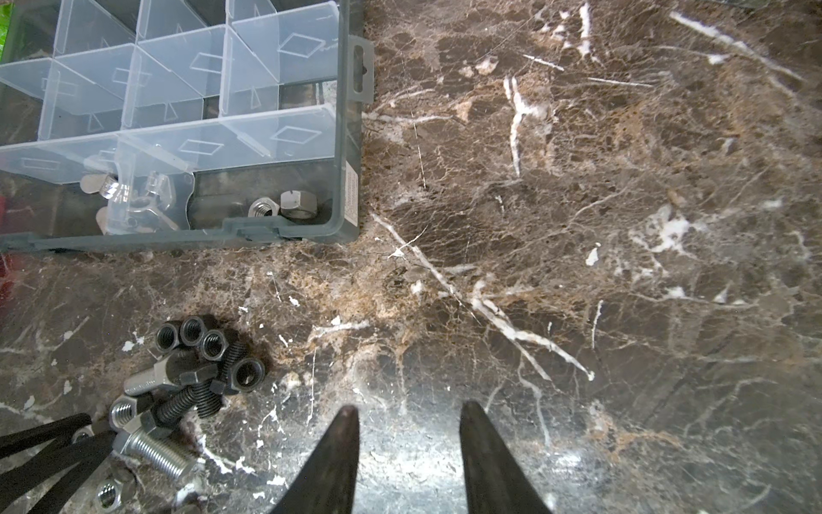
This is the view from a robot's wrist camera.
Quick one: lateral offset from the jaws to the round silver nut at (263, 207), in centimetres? 10.7 cm left
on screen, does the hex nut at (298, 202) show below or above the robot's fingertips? above
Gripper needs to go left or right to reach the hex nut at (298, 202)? left
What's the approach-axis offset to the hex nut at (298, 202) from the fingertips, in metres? 0.127 m
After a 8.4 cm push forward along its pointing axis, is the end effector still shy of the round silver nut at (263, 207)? yep
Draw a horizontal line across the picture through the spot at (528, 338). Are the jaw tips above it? nope
